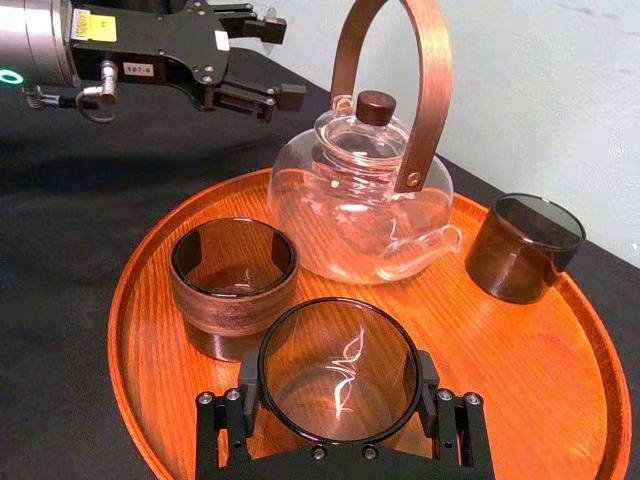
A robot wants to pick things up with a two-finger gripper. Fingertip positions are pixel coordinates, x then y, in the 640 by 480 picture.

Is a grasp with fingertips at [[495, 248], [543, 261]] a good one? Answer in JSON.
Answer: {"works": false, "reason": "too_narrow"}

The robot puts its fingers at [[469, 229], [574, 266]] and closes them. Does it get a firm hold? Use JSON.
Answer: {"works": true}

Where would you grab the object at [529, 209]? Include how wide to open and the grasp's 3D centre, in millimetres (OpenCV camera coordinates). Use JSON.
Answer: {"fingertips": [[467, 225], [580, 275]], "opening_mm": 87, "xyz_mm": [153, 2, 301]}

